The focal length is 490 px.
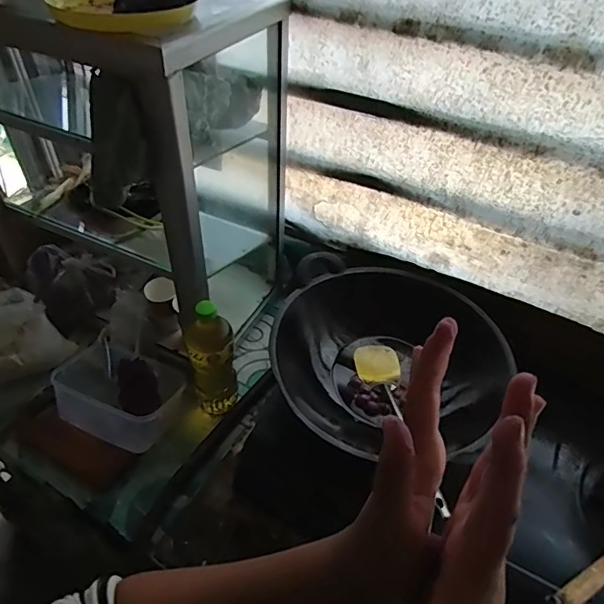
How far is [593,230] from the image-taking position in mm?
703

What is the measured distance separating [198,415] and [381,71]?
0.636m

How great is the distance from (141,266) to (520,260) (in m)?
0.731

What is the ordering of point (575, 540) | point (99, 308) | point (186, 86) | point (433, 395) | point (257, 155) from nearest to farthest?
point (433, 395) < point (186, 86) < point (575, 540) < point (257, 155) < point (99, 308)

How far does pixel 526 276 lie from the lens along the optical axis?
31.70 inches

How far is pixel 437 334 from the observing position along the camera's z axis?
0.939ft

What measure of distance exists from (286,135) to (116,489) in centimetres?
65.3

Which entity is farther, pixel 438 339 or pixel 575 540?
pixel 575 540

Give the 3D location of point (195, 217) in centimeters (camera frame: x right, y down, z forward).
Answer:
(-15.1, -12.0, 68.3)

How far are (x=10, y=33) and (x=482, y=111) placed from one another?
0.699 metres

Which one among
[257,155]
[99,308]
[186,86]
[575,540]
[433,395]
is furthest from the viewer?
[99,308]

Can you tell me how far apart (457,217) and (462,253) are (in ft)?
0.224

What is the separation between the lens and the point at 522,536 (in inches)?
27.82

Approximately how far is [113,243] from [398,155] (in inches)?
19.87

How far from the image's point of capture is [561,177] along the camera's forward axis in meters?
0.676

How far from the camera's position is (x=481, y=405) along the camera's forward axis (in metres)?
0.660

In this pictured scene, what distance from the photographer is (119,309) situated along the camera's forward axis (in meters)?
0.896

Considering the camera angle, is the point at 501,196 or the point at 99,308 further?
the point at 99,308

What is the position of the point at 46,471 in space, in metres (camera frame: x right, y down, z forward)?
(-0.407, 0.269, 0.775)

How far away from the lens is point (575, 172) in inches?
26.12

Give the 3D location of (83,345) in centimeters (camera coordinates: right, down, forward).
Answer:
(-45.3, 9.0, 100.4)

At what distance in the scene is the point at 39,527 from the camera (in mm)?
1345

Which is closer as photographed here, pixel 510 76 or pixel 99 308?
pixel 510 76
